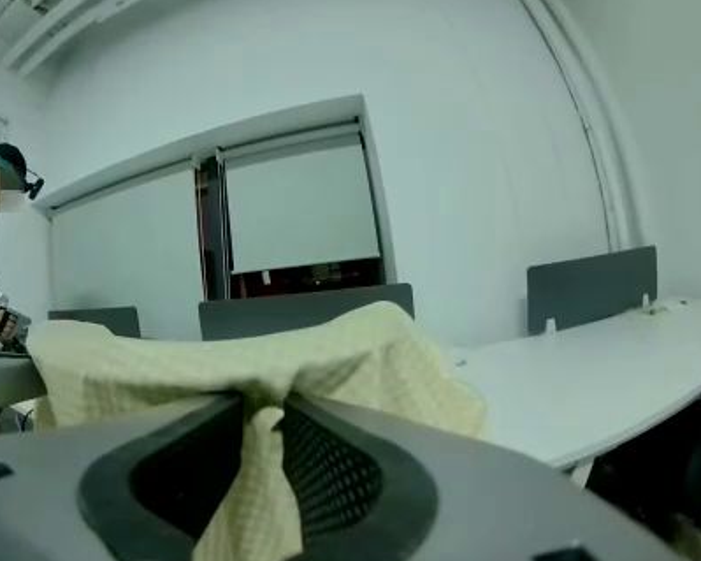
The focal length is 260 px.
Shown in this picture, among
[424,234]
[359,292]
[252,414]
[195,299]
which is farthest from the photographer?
[195,299]

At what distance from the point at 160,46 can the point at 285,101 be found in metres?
0.922

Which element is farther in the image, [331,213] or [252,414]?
[331,213]

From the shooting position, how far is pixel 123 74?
0.904m

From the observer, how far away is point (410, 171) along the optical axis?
0.988 metres

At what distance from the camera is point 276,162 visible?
114.3cm

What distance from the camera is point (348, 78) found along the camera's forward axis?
3.160 feet

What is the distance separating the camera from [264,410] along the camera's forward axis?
0.292 feet

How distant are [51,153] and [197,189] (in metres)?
1.197

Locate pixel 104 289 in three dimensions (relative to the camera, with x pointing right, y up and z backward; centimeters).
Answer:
(-135.8, -6.8, -107.9)

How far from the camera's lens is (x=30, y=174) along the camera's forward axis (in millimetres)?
823

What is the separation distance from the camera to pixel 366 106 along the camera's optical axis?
3.201ft

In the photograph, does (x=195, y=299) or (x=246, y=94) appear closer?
(x=246, y=94)

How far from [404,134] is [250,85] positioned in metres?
0.701

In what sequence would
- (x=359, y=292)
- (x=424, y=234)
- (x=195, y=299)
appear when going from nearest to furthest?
(x=359, y=292) → (x=424, y=234) → (x=195, y=299)

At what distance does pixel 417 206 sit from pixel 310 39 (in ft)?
2.947

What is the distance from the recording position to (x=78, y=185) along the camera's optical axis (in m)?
0.951

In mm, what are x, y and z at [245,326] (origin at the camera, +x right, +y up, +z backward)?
(-380, -174, -918)

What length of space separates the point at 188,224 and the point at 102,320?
2.126ft

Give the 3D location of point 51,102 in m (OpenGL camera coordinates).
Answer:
(-2.010, 1.305, -0.871)

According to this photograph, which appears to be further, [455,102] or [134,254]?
[134,254]

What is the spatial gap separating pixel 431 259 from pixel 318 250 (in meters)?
0.469

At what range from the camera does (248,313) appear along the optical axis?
0.915 metres
